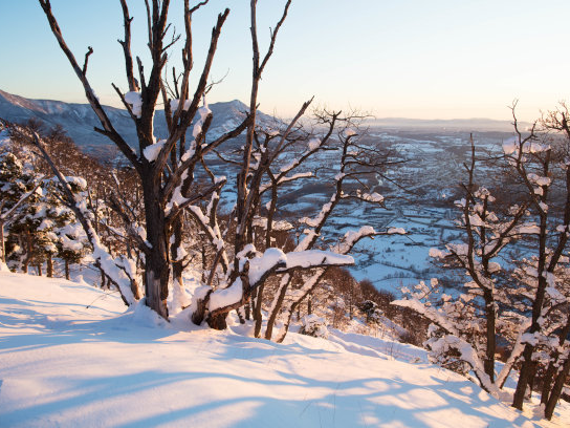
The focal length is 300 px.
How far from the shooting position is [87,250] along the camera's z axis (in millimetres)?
17632

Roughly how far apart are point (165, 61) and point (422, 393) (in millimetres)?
4654

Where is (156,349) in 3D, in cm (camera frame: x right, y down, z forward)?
(-117, 124, 269)

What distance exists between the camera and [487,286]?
281 inches

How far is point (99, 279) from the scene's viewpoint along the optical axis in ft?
70.9

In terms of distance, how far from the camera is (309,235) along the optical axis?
6441 millimetres

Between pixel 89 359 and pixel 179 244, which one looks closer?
pixel 89 359

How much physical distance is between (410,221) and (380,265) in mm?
14984

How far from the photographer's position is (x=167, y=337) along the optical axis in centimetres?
339

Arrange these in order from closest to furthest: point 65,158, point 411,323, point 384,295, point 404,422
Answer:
1. point 404,422
2. point 65,158
3. point 411,323
4. point 384,295

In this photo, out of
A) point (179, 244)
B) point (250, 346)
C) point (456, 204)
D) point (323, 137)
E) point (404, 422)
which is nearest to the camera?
point (404, 422)

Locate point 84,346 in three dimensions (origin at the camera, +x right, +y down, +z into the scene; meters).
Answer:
(-1.69, 1.11, 2.46)

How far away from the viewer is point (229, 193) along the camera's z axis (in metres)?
65.6

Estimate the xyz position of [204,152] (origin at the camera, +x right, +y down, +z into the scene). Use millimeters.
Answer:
(-1027, -786, 3781)

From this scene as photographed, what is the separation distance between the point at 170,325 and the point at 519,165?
276 inches

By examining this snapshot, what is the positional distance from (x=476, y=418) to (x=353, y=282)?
37.5 meters

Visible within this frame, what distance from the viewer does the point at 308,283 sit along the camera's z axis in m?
6.65

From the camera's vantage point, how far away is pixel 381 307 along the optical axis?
33896mm

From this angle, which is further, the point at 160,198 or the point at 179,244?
the point at 179,244

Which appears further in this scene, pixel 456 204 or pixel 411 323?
pixel 411 323

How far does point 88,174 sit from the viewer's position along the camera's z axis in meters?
17.7

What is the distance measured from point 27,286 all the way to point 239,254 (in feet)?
15.9

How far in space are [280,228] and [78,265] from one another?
24.1 m
